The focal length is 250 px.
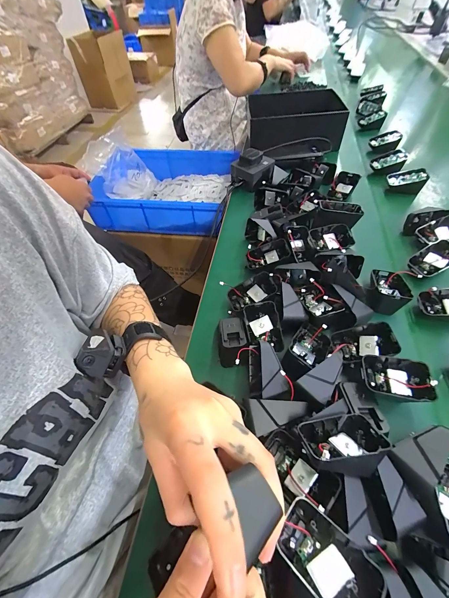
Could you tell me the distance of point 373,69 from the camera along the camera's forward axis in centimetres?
119.7

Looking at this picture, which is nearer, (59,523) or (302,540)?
(302,540)

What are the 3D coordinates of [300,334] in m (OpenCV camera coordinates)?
(0.100, 0.047, 0.336)

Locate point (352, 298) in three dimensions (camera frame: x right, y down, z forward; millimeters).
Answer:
(175, 0, 350)

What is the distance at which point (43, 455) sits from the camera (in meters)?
0.212

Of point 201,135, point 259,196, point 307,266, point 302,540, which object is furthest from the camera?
point 201,135

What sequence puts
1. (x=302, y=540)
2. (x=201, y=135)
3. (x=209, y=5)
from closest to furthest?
(x=302, y=540)
(x=209, y=5)
(x=201, y=135)

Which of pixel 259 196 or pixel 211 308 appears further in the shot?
pixel 259 196

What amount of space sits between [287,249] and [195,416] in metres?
0.313

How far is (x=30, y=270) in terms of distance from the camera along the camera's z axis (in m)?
0.202

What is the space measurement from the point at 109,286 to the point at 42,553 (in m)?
0.266

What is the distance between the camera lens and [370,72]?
121.6 centimetres

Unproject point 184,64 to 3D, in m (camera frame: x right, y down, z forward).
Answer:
(-0.151, -0.890, 0.953)

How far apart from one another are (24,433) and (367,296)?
420 millimetres

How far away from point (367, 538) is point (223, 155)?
47.85 inches

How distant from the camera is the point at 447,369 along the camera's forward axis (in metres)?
0.331

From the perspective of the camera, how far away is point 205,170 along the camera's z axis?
1141mm

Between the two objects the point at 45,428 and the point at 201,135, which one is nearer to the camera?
the point at 45,428

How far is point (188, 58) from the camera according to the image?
0.928 m

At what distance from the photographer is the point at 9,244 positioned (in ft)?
0.610

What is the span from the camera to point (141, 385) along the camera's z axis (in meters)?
0.229

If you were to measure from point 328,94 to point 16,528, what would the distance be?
3.269 feet

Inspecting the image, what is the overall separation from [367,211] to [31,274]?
2.100 ft
